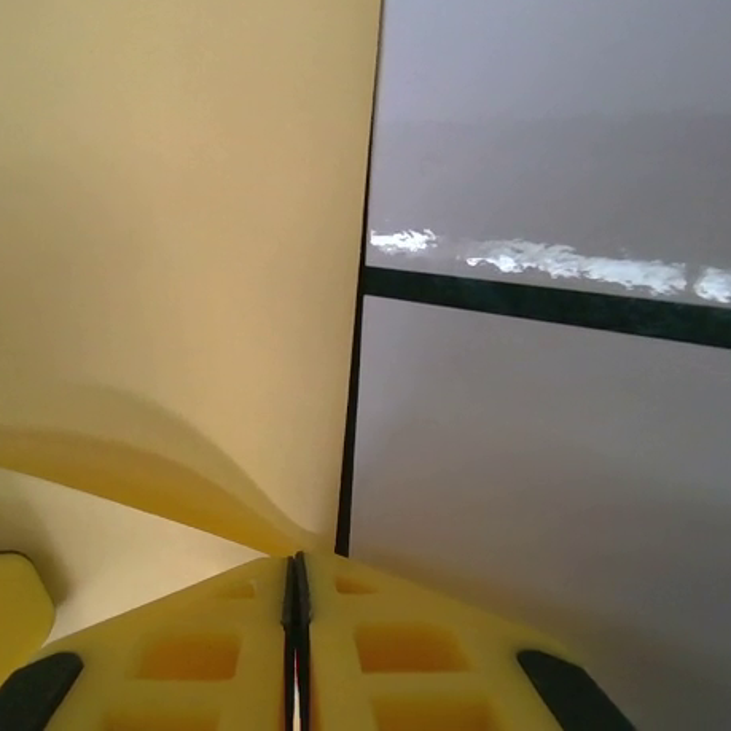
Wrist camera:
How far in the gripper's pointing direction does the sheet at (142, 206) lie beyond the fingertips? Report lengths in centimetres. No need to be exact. 4 centimetres
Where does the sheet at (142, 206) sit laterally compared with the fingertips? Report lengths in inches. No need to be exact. 1 inch to the left
